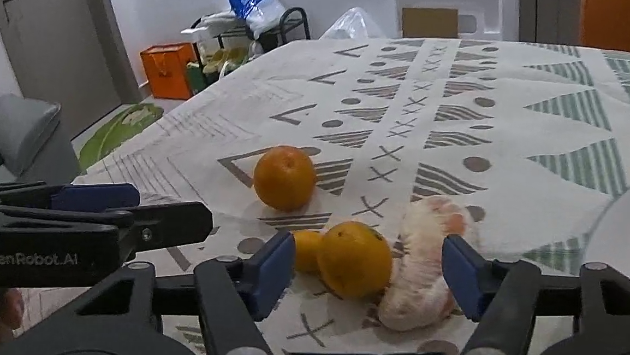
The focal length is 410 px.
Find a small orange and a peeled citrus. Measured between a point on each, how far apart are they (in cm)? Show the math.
Small orange: at (355, 259), depth ≈ 18.4 cm
Peeled citrus: at (419, 274), depth ≈ 19.0 cm
Offset in the image plane ≈ 3.2 cm
Depth offset = 19.0 - 18.4 = 0.6 cm
Distance = √(offset in the image plane² + depth offset²) = √(3.2² + 0.6²) = 3.3 cm
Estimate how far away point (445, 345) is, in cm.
16.8
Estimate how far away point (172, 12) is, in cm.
221.2
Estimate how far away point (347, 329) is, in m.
0.184
